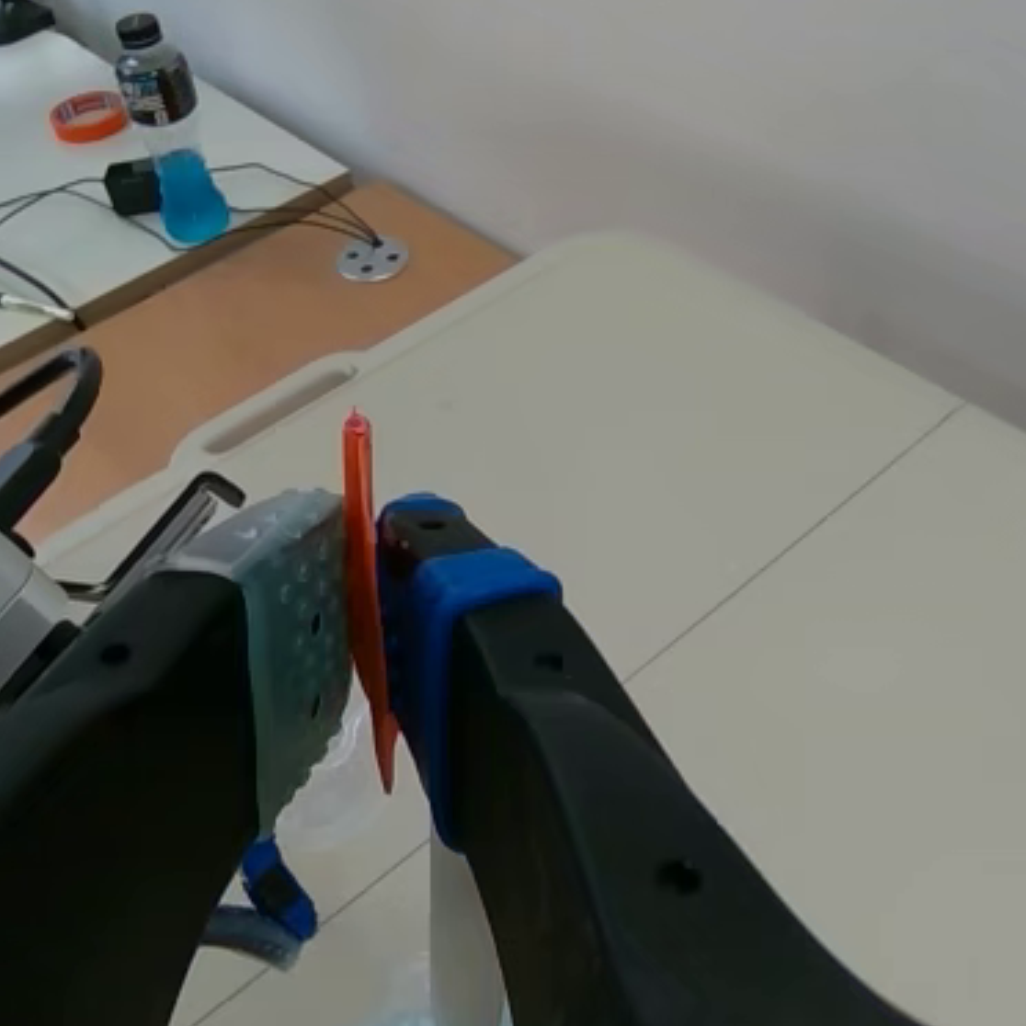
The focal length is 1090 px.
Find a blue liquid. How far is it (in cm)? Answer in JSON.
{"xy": [191, 205], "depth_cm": 113.2}
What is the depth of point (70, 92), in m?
1.398
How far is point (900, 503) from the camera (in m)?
0.542
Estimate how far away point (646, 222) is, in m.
0.912
